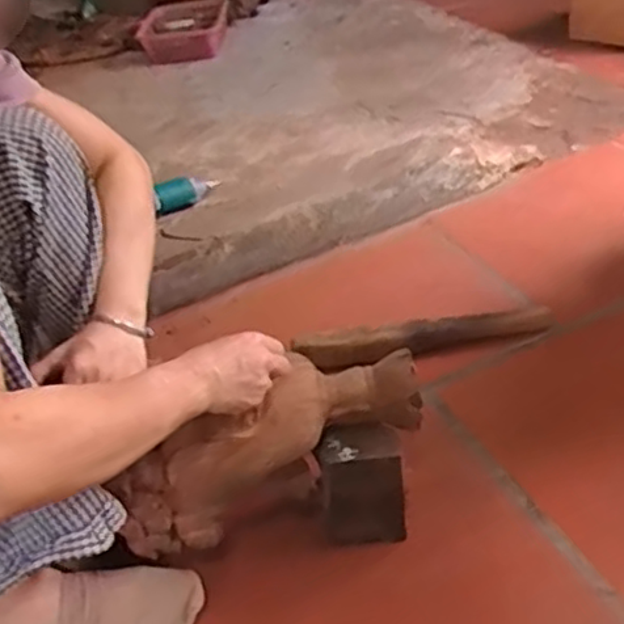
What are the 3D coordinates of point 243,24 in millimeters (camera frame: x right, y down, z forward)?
(-188, -840, 2325)

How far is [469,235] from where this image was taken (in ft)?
4.475

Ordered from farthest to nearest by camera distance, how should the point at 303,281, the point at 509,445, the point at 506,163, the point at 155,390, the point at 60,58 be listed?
1. the point at 60,58
2. the point at 506,163
3. the point at 303,281
4. the point at 509,445
5. the point at 155,390

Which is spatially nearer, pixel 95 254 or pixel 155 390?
pixel 155 390

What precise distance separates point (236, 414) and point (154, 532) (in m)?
0.143

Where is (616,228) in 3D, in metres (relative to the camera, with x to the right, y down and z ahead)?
(0.539, -0.147, 1.296)

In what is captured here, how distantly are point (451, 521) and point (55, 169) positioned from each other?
56.3cm

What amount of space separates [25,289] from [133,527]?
0.864ft

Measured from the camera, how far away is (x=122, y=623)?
763 mm

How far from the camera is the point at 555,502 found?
2.905 ft

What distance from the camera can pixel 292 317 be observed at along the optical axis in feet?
4.052

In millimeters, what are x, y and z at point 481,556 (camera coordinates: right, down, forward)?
(191, 275, 833)

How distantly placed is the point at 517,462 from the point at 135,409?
51.4 centimetres

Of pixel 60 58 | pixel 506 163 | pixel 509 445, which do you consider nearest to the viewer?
pixel 509 445

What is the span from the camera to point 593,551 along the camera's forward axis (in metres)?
0.824

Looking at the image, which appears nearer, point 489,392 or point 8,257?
point 8,257

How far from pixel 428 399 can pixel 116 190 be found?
1.563ft

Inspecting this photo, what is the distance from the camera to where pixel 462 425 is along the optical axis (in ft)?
3.287

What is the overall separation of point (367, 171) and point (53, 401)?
94.4 centimetres

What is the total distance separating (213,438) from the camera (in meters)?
0.789

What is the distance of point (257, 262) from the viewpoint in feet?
4.389

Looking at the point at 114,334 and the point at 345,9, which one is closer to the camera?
the point at 114,334

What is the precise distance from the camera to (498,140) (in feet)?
5.289
